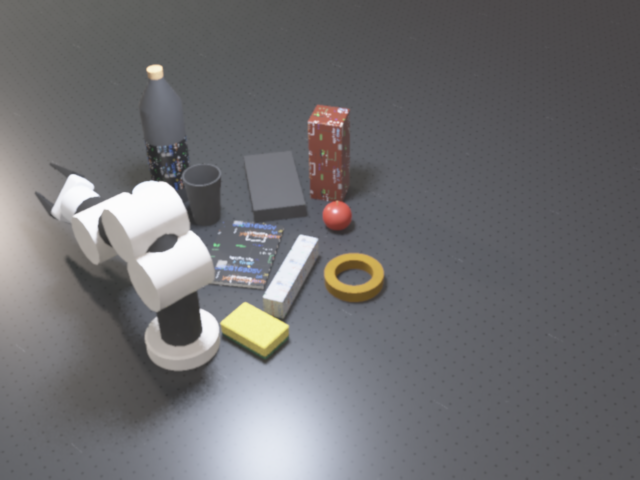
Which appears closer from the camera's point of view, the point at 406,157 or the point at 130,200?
the point at 130,200

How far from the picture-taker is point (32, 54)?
246.5cm

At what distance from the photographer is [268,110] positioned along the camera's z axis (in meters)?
2.202

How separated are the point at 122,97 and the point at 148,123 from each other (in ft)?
1.771

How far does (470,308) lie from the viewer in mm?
1632

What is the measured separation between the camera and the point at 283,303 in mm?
1602

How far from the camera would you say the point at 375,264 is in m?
1.698

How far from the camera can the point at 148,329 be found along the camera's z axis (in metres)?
1.557

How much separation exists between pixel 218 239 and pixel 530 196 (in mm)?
687

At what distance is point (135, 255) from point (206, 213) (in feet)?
1.370

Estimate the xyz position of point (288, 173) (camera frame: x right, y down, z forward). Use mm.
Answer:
(-70, -148, 1925)

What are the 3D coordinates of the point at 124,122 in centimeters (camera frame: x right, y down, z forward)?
(-49.0, -29.5, 217.1)

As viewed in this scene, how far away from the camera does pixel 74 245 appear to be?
5.906 ft

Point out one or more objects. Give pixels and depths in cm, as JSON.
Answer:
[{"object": "book", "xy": [245, 253], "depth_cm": 175.3}]

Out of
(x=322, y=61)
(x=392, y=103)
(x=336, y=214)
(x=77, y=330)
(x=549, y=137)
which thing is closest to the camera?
(x=77, y=330)

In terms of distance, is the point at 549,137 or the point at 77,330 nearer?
the point at 77,330

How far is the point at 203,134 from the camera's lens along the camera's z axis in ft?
6.958

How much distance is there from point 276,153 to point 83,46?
853 millimetres
